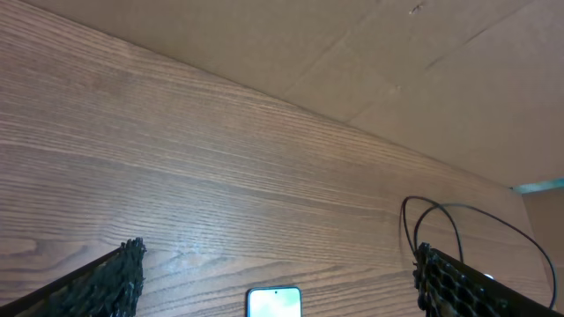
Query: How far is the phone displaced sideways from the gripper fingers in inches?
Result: Left: 0.4 inches
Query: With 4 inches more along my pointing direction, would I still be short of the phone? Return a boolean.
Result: True
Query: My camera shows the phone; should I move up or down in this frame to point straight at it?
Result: Down
